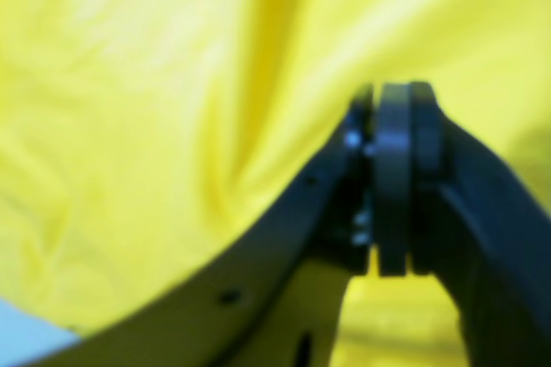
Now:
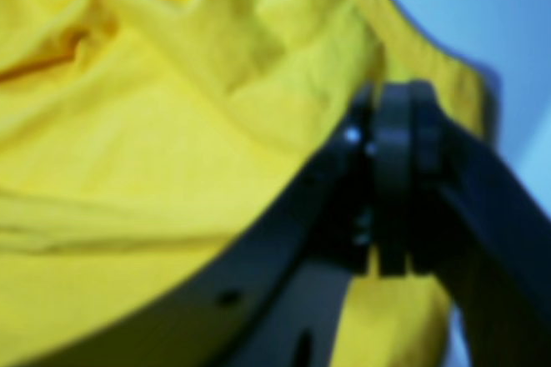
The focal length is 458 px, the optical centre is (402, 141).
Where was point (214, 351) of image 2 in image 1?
on the gripper
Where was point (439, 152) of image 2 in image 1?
on the gripper
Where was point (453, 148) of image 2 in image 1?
on the gripper
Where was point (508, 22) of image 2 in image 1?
out of view
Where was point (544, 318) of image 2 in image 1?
on the gripper
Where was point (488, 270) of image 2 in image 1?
on the gripper
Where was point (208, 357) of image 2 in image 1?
on the gripper
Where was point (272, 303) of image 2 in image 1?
on the gripper
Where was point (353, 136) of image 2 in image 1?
on the gripper
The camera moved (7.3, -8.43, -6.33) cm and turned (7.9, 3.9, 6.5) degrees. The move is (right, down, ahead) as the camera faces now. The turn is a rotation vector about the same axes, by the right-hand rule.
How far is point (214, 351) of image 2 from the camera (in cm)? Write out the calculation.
In image 1: it moves with the camera, so can't triangulate
Estimated depth ≈ 5.0 cm
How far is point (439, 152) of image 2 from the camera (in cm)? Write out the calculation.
In image 1: it moves with the camera, so can't triangulate
Estimated depth ≈ 8.9 cm
